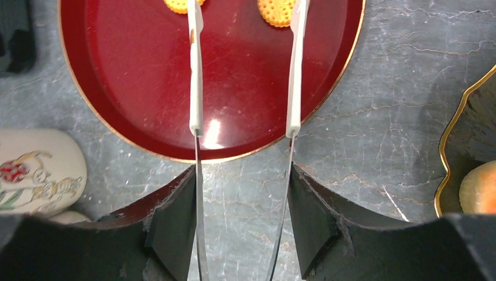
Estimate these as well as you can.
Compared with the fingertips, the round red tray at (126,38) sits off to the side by 13.1 cm to the left.
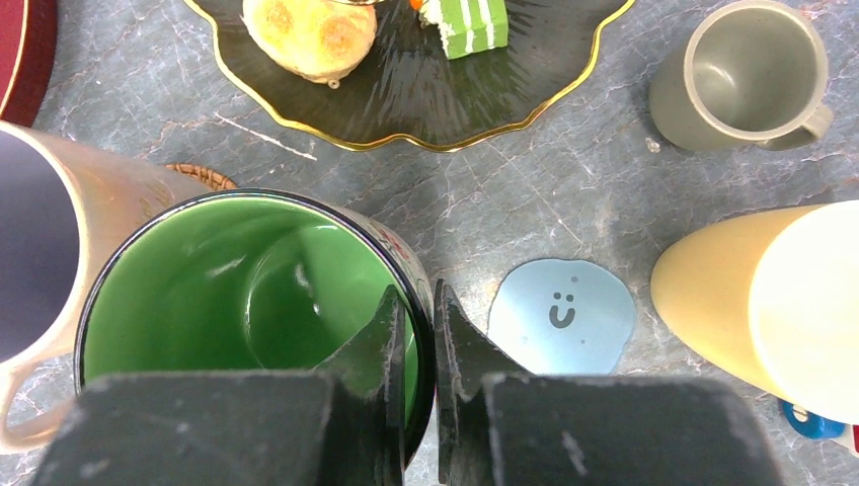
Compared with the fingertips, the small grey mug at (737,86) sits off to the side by 17.7 cm to the right.
